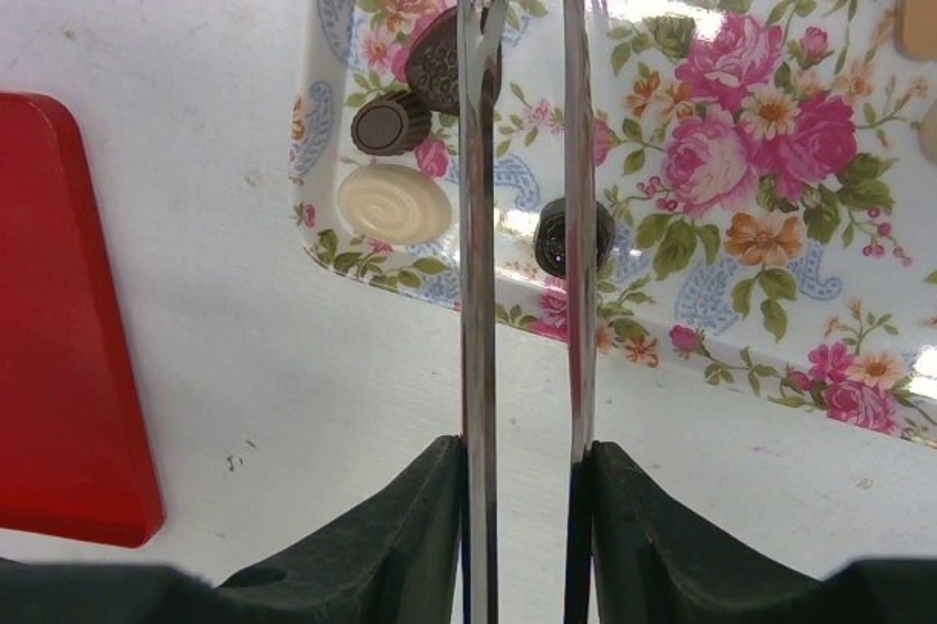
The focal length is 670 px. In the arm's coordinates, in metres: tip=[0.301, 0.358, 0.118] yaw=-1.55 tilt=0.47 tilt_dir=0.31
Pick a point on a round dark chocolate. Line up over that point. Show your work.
Round dark chocolate: pixel (549, 239)
Where the gripper would land: (567, 308)
Error right in the picture ≈ -0.005 m
Error up in the picture ≈ 0.026 m
Picture right, in the arm's axes = (cos(yaw), sin(yaw)) = (cos(-1.55), sin(-1.55)) = (0.021, -1.000)
Picture up, in the arm's axes = (-sin(yaw), cos(yaw)) = (1.000, 0.021)
Move = error right × picture right + error up × picture up = -0.005 × (0.021, -1.000) + 0.026 × (1.000, 0.021) = (0.026, 0.006) m
Target = tip + move = (0.301, 0.358) + (0.026, 0.006) = (0.327, 0.364) m
Distance to move = √(0.026² + 0.006²) = 0.027 m
Already lined up (within 0.02 m)? 0.027 ≥ 0.02, so no
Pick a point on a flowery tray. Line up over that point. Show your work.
Flowery tray: pixel (812, 324)
Where the gripper would land: (567, 308)
Error right in the picture ≈ 0.086 m
Error up in the picture ≈ -0.004 m
Picture right, in the arm's axes = (cos(yaw), sin(yaw)) = (cos(-1.55), sin(-1.55)) = (0.021, -1.000)
Picture up, in the arm's axes = (-sin(yaw), cos(yaw)) = (1.000, 0.021)
Move = error right × picture right + error up × picture up = 0.086 × (0.021, -1.000) + (-0.004) × (1.000, 0.021) = (-0.002, -0.086) m
Target = tip + move = (0.301, 0.358) + (-0.002, -0.086) = (0.299, 0.272) m
Distance to move = √((-0.002)² + (-0.086)²) = 0.086 m
Already lined up (within 0.02 m)? 0.086 ≥ 0.02, so no
